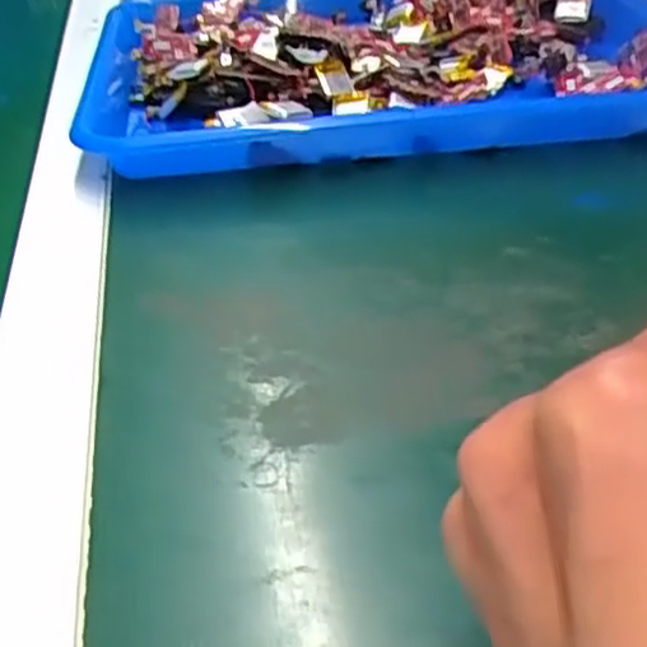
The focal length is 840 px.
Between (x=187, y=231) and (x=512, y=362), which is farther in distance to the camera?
(x=187, y=231)

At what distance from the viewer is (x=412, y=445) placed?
0.864 ft

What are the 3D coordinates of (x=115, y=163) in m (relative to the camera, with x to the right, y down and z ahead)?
(-0.103, -0.079, 0.417)

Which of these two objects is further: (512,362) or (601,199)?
(601,199)

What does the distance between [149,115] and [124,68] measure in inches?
2.88

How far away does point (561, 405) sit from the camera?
0.439ft

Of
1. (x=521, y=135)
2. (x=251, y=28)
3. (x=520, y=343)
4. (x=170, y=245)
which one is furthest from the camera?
(x=251, y=28)

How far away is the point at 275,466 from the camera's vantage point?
26.1cm

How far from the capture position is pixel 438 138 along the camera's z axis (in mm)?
423

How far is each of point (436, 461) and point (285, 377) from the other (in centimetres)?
6.6

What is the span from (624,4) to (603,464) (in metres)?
0.49

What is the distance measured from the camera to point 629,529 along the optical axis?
0.394 ft

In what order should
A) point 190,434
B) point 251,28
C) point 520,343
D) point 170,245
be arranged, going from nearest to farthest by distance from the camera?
1. point 190,434
2. point 520,343
3. point 170,245
4. point 251,28

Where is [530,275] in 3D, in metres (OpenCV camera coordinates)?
(0.082, -0.019, 0.345)

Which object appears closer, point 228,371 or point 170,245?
point 228,371

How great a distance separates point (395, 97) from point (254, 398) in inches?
9.63

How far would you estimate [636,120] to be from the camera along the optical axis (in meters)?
0.43

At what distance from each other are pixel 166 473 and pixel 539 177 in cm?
25.1

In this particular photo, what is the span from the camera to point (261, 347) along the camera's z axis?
0.31m

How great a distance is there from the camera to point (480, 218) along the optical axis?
381 mm

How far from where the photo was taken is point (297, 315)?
32.2cm

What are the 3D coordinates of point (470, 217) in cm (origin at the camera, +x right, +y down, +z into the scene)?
(6.5, -4.7, 38.3)

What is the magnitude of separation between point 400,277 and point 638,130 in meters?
0.17
